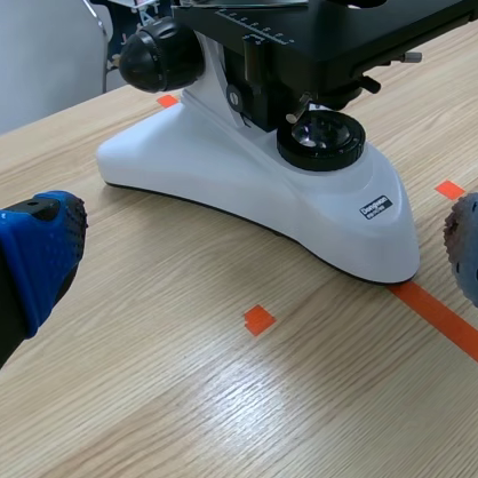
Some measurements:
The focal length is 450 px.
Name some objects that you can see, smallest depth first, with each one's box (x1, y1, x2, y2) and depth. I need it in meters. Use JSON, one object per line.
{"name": "orange tape strip", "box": [244, 305, 276, 336], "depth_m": 0.323}
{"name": "orange tape square", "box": [436, 181, 465, 200], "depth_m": 0.400}

